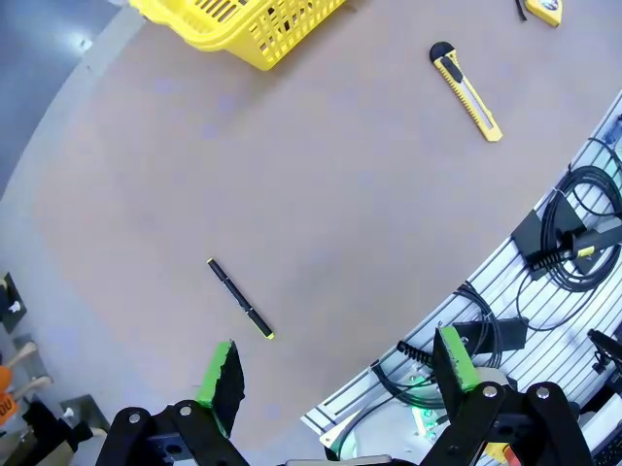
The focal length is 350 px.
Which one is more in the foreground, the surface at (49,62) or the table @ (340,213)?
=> the table @ (340,213)
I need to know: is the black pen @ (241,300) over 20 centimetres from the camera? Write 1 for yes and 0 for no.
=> 1
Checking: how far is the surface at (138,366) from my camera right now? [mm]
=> 498 millimetres
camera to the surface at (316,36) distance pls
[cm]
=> 41 centimetres
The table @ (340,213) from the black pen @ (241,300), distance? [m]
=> 0.17 metres
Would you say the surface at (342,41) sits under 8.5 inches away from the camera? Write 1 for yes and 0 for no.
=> 0
